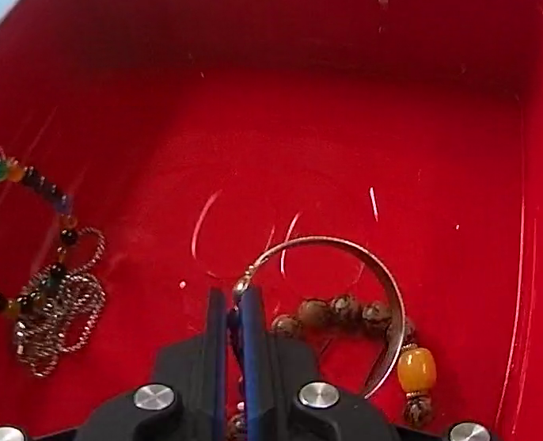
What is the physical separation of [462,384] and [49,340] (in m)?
0.163

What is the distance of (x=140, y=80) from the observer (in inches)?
10.04

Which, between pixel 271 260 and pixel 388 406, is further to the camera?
pixel 271 260

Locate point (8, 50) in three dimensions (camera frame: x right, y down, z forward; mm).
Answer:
(-131, -84, 207)

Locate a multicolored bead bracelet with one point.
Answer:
[27, 240]

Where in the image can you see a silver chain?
[66, 311]

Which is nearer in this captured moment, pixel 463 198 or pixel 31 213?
pixel 463 198

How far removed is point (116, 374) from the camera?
177 millimetres

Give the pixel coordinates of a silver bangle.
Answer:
(359, 264)

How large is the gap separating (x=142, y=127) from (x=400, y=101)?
0.423ft

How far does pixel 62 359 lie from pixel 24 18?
17.0cm

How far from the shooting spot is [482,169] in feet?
0.647

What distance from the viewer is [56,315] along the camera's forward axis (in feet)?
0.619

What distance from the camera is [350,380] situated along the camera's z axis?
0.164 meters

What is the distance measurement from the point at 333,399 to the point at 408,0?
17.1 centimetres

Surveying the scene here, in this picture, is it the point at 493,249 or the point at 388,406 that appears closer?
the point at 388,406

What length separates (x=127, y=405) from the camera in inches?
2.98

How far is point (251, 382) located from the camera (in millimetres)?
88

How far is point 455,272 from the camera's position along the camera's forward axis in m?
0.178

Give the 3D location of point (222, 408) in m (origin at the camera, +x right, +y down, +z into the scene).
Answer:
(-0.008, 0.034, 0.082)

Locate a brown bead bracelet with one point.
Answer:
(336,311)
